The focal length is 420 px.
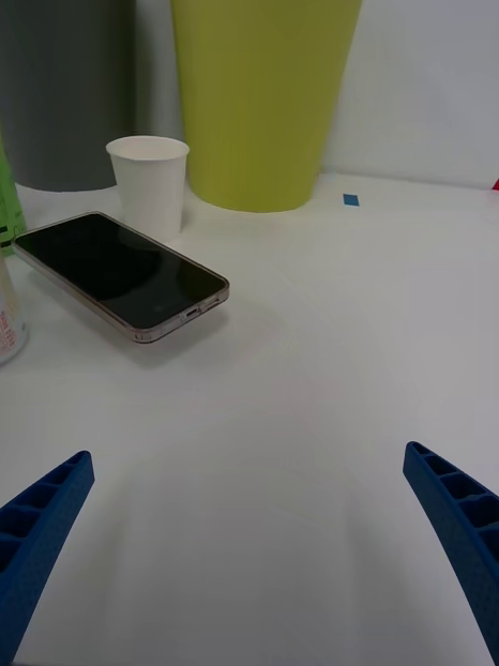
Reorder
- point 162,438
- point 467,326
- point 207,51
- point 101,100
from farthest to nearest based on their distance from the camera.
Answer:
point 101,100 > point 207,51 > point 467,326 > point 162,438

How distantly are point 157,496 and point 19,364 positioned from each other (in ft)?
0.432

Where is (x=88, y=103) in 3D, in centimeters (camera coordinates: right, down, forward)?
(-17.2, -24.6, 44.7)

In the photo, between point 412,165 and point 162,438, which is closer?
point 162,438

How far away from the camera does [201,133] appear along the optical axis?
1.459ft

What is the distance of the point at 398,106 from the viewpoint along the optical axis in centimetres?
56.2

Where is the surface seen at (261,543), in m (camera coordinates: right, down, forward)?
(0.006, 0.095, 0.187)

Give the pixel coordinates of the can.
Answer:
(6, 315)

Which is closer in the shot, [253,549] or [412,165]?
[253,549]

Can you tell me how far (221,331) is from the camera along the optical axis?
1.004 ft

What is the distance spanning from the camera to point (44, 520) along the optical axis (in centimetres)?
10.6

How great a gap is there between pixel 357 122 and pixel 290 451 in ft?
1.688

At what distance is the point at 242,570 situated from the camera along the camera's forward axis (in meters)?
0.178

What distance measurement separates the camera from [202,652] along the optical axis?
0.504ft

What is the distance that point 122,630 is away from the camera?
0.157 m

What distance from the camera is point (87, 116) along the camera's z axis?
17.87 inches

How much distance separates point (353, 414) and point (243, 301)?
13.2cm

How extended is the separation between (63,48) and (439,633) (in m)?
0.528
